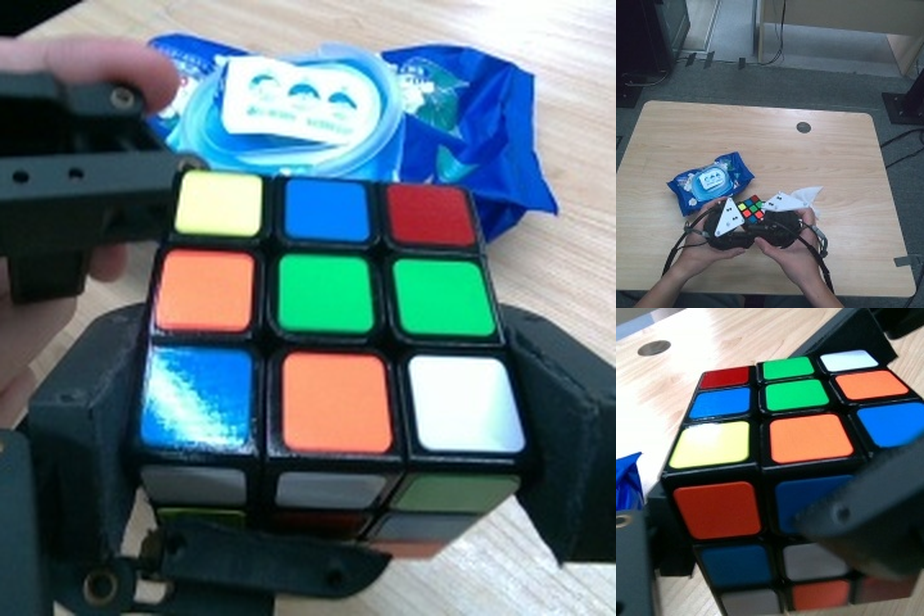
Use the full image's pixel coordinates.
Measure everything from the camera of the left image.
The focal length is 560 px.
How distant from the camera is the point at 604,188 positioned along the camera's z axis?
0.273m

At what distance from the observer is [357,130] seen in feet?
0.796

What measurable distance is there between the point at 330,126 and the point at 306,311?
0.181 m

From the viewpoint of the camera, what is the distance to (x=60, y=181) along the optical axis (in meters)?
0.102

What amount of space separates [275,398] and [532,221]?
226 mm

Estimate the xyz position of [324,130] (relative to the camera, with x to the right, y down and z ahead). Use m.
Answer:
(0.007, -0.077, 0.240)

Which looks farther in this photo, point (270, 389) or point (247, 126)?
point (247, 126)

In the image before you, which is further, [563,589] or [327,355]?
[563,589]

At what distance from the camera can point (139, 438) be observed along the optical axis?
0.223ft

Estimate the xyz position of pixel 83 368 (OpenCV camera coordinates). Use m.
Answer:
(-0.029, 0.008, 0.071)

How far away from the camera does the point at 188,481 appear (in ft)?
0.233

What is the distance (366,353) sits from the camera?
7.7 centimetres

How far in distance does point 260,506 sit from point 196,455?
0.051 ft

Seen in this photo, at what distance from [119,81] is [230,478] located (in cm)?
9.2

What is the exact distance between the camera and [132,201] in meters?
0.109

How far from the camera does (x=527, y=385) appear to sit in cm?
8.0

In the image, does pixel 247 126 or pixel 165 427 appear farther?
pixel 247 126

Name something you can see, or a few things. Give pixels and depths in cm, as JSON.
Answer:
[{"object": "cube", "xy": [330, 296], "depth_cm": 8.1}]
